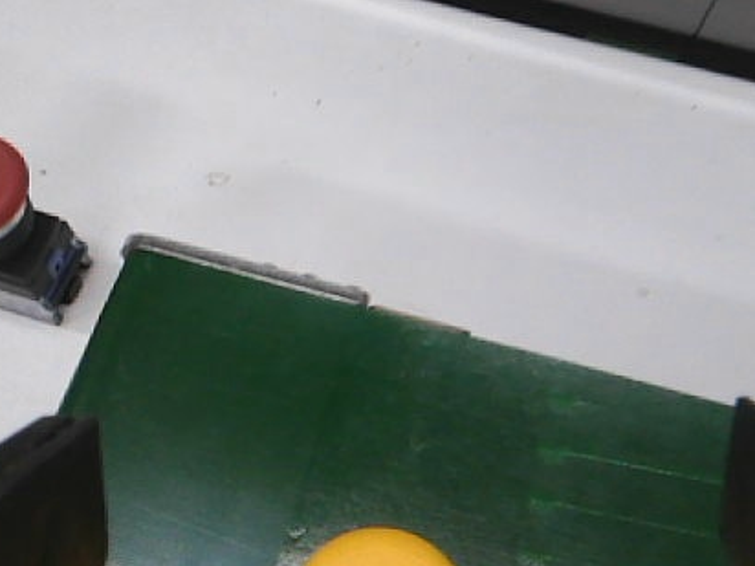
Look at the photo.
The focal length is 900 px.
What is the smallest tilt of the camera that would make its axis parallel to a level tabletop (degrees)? 65 degrees
